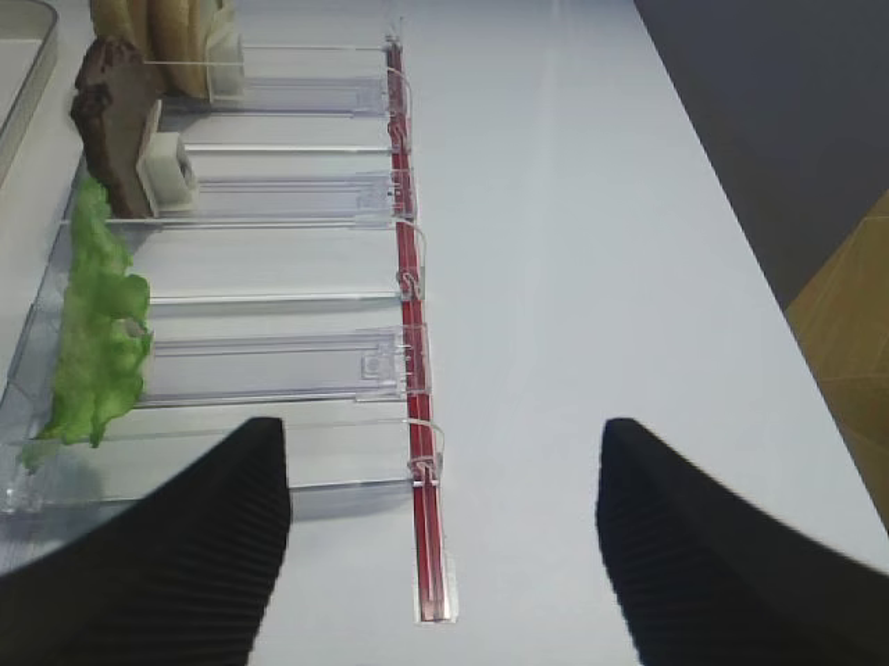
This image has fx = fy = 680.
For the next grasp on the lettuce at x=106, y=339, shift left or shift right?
left

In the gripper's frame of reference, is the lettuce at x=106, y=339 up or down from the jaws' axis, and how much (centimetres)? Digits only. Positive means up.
-2.4

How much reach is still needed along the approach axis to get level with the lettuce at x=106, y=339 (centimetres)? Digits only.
12.4

